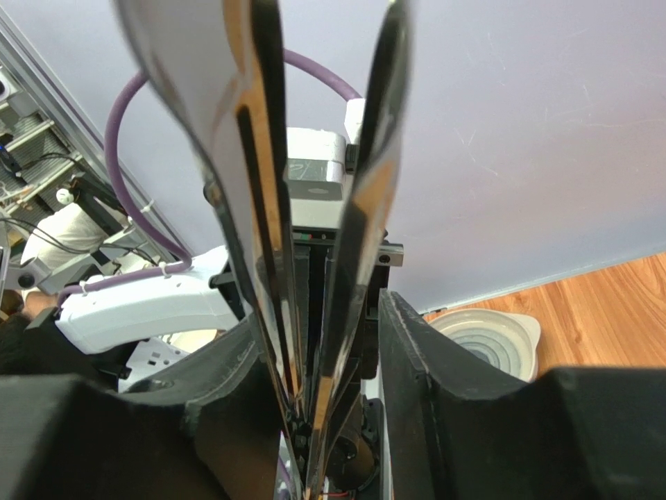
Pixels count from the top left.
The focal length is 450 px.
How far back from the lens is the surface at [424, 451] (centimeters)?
7.3 centimeters
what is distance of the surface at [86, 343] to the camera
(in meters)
0.420 meters
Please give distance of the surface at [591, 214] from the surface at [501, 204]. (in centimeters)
13.1 centimeters
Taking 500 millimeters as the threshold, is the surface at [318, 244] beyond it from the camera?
No
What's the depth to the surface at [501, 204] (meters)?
0.661 meters
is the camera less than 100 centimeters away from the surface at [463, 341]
Yes
